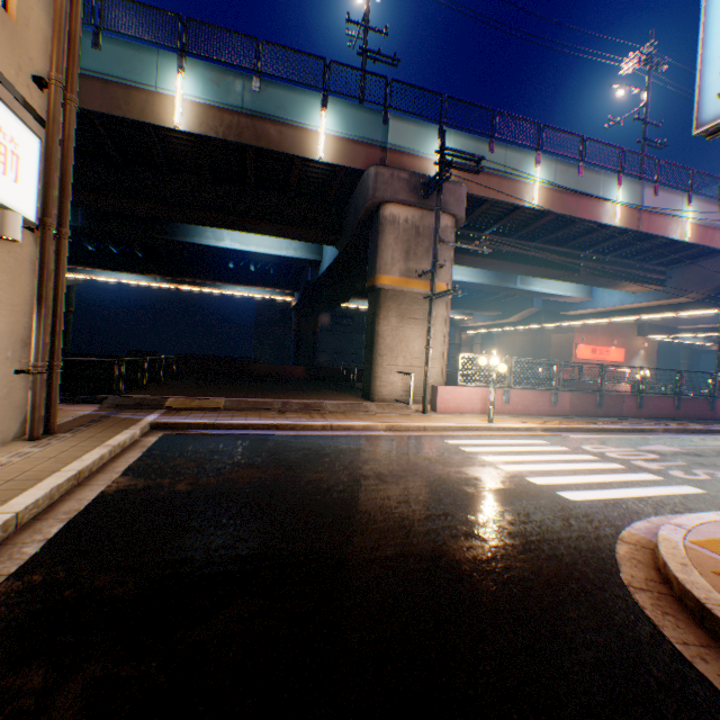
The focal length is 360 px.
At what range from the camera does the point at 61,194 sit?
22.5ft

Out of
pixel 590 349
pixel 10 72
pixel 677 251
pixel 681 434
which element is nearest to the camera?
pixel 10 72

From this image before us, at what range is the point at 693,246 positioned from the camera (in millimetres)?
20766

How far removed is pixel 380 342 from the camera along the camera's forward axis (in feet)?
46.2

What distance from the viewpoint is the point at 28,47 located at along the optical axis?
6039 millimetres

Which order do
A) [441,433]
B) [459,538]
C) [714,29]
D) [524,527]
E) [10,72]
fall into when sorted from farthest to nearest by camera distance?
[441,433], [10,72], [714,29], [524,527], [459,538]

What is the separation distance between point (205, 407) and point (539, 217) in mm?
17800

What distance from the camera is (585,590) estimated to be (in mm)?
3420

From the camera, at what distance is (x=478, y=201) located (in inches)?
667

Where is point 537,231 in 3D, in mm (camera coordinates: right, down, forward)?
(9698, -7050, 19703)

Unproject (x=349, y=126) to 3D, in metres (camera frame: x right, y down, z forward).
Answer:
(-0.42, -9.19, 14.17)

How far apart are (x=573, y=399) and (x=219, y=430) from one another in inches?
538

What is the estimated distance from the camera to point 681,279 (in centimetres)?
2300

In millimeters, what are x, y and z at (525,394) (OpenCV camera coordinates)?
(6558, 1356, 14227)

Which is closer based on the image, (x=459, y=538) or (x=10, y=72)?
(x=459, y=538)

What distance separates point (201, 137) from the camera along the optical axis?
507 inches

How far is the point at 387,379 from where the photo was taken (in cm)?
1417

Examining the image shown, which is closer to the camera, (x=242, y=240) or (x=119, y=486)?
(x=119, y=486)

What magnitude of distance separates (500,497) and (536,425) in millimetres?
7139

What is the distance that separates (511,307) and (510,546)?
37707 mm

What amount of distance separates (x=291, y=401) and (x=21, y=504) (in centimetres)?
834

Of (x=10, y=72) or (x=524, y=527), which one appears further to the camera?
(x=10, y=72)

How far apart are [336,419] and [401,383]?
14.6 ft
